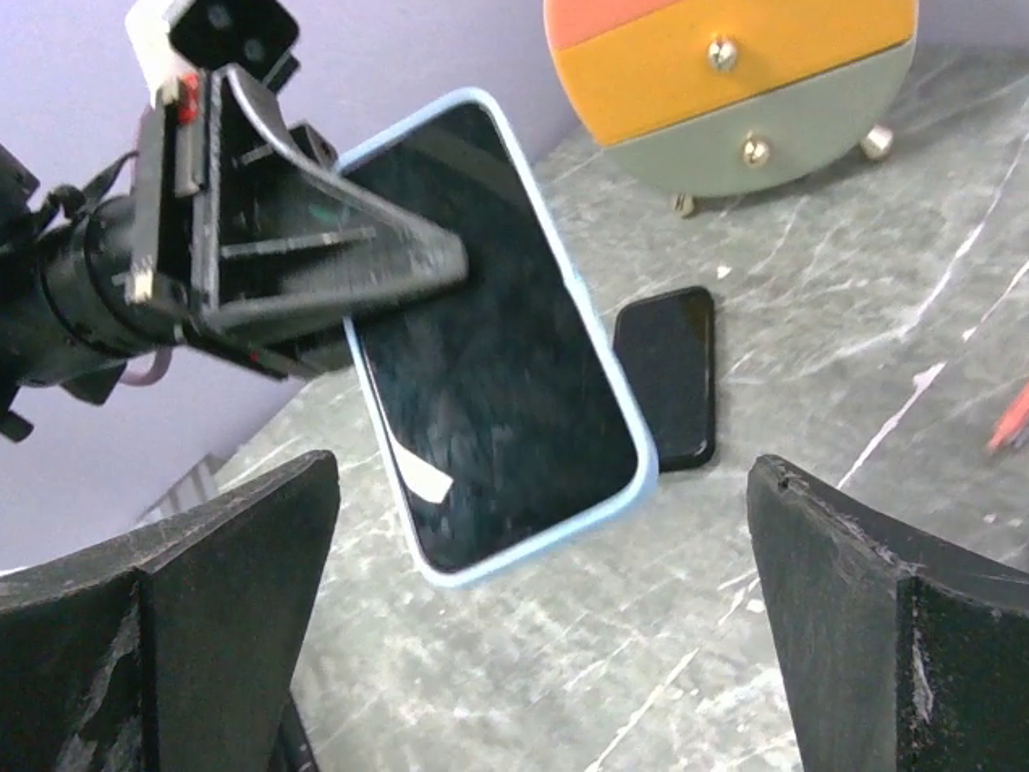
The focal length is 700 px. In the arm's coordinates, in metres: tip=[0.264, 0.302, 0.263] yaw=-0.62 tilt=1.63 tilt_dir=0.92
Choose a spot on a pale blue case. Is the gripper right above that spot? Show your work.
Pale blue case: pixel (636, 492)
Spot straight below the gripper: (828, 769)
Gap right in the picture ≈ 0.006 m, after correcting for the viewing angle (in raw pixels, the point is left of the landing spot)
Gap up in the picture ≈ 0.016 m
Picture right, in the arm's axes = (cos(yaw), sin(yaw)) = (cos(-0.62), sin(-0.62)) = (0.814, -0.581)
Picture up, in the arm's axes = (-sin(yaw), cos(yaw)) = (0.581, 0.814)
Move = gap right × picture right + gap up × picture up = 0.006 × (0.814, -0.581) + 0.016 × (0.581, 0.814) = (0.014, 0.010) m
New position = tip + move = (0.264, 0.302) + (0.014, 0.010) = (0.278, 0.312) m
Length of the move = √(0.014² + 0.010²) = 0.017 m
Lined up (within 0.02 m)? 0.017 < 0.02, so yes
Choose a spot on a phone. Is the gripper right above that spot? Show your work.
Phone: pixel (508, 423)
Spot straight below the gripper: (828, 769)
Gap right in the picture ≈ -0.026 m
Gap up in the picture ≈ 0.042 m
Picture right, in the arm's axes = (cos(yaw), sin(yaw)) = (cos(-0.62), sin(-0.62)) = (0.814, -0.581)
Picture up, in the arm's axes = (-sin(yaw), cos(yaw)) = (0.581, 0.814)
Move = gap right × picture right + gap up × picture up = -0.026 × (0.814, -0.581) + 0.042 × (0.581, 0.814) = (0.003, 0.049) m
New position = tip + move = (0.264, 0.302) + (0.003, 0.049) = (0.267, 0.351) m
Length of the move = √(0.003² + 0.049²) = 0.049 m
Lined up (within 0.02 m)? 0.049 ≥ 0.02, so no
